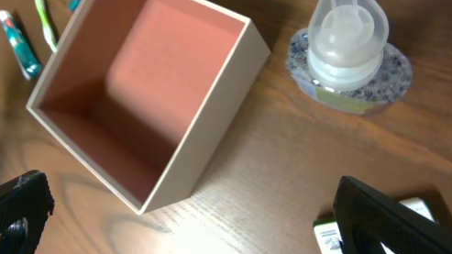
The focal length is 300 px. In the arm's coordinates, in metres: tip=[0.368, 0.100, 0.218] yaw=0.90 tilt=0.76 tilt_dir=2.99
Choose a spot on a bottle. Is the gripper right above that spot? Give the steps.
Bottle: at (350, 71)
Where the gripper would land: (285, 168)
Offset right in the image ≈ 0.058 m
Offset up in the image ≈ 0.061 m
Image right, in the arm's axes = (cos(yaw), sin(yaw)) = (cos(0.90), sin(0.90)) = (0.622, 0.783)
Image up, in the arm's axes = (-sin(yaw), cos(yaw)) = (-0.783, 0.622)
Move = offset right * image right + offset up * image up = 0.058 * (0.622, 0.783) + 0.061 * (-0.783, 0.622) = (-0.012, 0.083) m
Goal = tip + move = (0.368, 0.100) + (-0.012, 0.083) = (0.356, 0.183) m
Length of the move = sqrt((-0.012)^2 + 0.083^2) = 0.084 m
Lined up (within 0.02 m)? 0.084 >= 0.02, so no
